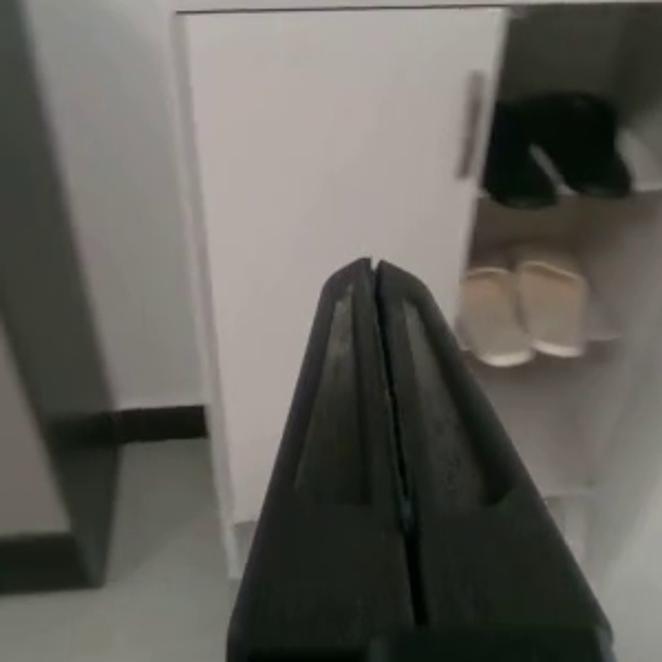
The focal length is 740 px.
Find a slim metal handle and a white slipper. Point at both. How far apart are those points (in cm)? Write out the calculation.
Slim metal handle: at (477, 76), depth ~ 56.9 cm
White slipper: at (550, 285), depth ~ 91.3 cm
Offset across the image ~ 22.3 cm
Depth offset = 91.3 - 56.9 = 34.4 cm
Distance = sqrt(offset across the image**2 + depth offset**2) = sqrt(22.3**2 + 34.4**2) = 41.0 cm
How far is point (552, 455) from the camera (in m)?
1.004
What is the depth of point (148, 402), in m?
1.153
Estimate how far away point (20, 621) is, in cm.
96.6
